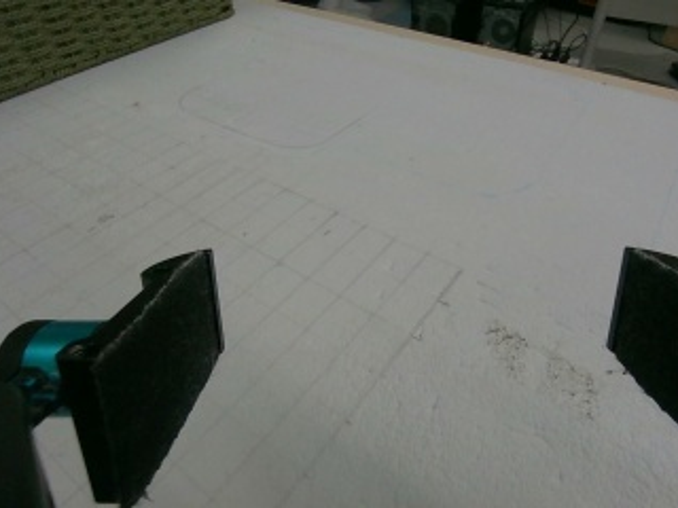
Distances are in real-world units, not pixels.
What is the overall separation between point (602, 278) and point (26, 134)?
39.1cm

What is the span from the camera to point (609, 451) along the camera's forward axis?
159 millimetres

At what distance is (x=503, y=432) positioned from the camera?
16.7cm

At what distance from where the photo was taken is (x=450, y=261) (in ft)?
0.757

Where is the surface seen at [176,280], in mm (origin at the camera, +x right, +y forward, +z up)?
(-28, 81, -5)

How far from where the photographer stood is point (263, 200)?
0.274m

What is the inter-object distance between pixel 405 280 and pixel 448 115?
0.172 m

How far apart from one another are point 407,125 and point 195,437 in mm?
247

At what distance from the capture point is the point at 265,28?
0.492 metres

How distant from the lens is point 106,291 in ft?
0.751

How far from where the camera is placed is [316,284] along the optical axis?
224mm

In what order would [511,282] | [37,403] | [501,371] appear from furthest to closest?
1. [511,282]
2. [501,371]
3. [37,403]

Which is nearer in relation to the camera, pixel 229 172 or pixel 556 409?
pixel 556 409

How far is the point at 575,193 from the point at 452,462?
18.4cm

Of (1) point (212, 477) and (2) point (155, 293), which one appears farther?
(1) point (212, 477)

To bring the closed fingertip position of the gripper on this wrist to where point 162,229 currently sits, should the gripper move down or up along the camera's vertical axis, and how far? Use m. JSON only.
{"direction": "up", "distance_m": 0.022}

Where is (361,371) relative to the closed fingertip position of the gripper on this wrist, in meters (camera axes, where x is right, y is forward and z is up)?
(-0.006, 0.077, -0.040)

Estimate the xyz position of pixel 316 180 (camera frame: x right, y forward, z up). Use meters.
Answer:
(-0.013, 0.286, 0.045)

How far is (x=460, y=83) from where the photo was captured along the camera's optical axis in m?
0.379

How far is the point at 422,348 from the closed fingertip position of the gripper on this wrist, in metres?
0.092

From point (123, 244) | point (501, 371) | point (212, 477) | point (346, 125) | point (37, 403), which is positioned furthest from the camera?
point (346, 125)

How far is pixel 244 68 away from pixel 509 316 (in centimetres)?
33.0

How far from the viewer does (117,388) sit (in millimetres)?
63

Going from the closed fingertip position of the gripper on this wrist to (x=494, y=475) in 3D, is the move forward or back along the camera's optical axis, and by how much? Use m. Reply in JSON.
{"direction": "forward", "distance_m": 0.045}

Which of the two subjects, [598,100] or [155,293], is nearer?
[155,293]

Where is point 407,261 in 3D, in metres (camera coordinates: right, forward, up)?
(0.035, 0.232, -0.004)

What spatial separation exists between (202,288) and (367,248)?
0.156 m
